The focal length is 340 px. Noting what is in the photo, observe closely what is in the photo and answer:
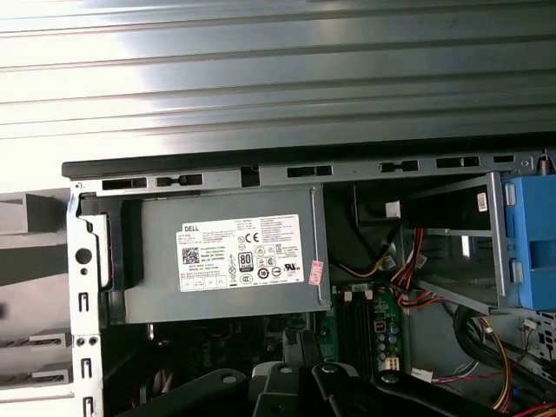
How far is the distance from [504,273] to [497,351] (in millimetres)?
153

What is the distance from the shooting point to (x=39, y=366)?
1.176 ft

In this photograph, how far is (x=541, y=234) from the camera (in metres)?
0.205

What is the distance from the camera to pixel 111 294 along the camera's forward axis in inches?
8.32

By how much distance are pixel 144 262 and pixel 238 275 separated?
59 millimetres

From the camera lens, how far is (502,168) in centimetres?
21.1

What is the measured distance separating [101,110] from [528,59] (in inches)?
19.03

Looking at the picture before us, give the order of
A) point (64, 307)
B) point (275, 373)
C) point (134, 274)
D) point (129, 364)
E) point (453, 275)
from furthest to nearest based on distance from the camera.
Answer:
point (64, 307)
point (453, 275)
point (129, 364)
point (134, 274)
point (275, 373)

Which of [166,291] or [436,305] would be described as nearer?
[166,291]

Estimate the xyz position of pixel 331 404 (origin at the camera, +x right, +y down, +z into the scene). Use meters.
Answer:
(0.014, 0.049, 0.088)

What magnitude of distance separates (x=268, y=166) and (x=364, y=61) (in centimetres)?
24.8

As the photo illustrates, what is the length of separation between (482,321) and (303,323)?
6.58 inches

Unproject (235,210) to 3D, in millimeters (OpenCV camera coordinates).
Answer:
(-26, -2, 215)

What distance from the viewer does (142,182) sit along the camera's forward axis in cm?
20.6

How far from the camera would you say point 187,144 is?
37.7cm

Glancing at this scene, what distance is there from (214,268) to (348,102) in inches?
10.13

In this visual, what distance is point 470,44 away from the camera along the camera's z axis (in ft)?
1.261

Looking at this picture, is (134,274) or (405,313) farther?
(405,313)

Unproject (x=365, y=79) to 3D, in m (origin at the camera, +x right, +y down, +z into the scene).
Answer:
(0.097, -0.149, 0.382)

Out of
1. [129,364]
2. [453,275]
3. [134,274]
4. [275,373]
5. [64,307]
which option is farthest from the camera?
[64,307]

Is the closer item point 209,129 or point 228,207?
point 228,207

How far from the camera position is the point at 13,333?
1.181 feet

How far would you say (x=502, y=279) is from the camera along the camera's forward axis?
0.687ft
